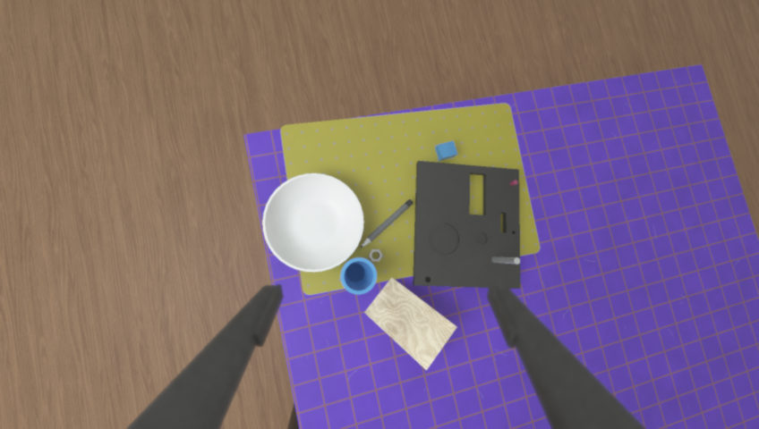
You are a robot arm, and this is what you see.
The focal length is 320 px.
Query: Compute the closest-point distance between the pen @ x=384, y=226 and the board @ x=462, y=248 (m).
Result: Approximately 0.005 m.
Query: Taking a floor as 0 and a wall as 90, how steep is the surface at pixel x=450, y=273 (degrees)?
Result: Approximately 0°.
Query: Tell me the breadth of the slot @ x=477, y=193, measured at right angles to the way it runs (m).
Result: Approximately 0.029 m.
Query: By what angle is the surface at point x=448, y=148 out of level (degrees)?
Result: Approximately 0°.
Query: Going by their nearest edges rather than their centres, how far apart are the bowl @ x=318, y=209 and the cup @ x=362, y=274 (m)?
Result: Approximately 0.004 m.
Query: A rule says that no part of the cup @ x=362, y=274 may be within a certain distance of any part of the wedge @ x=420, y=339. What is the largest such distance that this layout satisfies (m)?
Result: Approximately 0.031 m.
